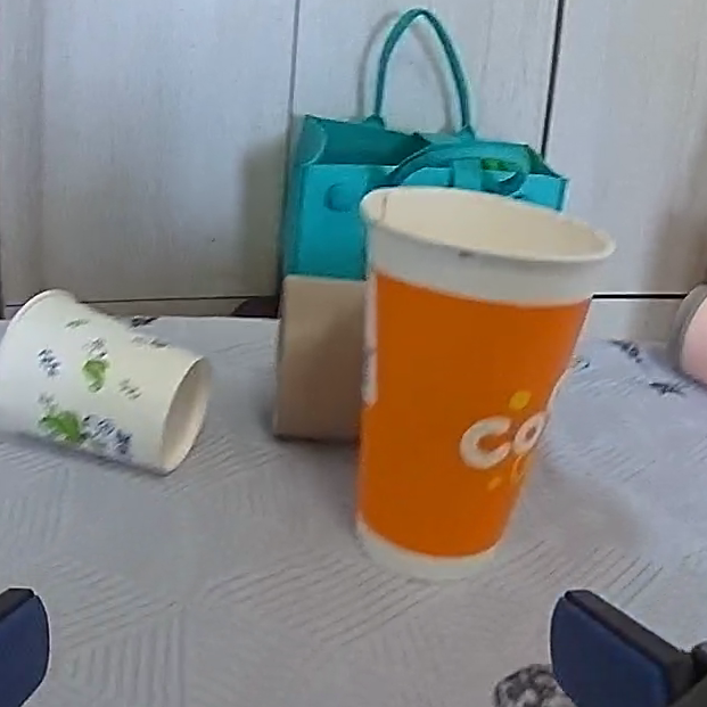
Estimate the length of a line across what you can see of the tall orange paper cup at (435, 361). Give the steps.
Actual span ≈ 14.2 cm
Opposite edges: (365, 545), (498, 197)
Span in pixels = √((498 − 365)² + (545 − 197)²) = 373 px
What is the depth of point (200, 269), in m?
1.028
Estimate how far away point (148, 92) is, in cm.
91.5
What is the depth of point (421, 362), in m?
0.275
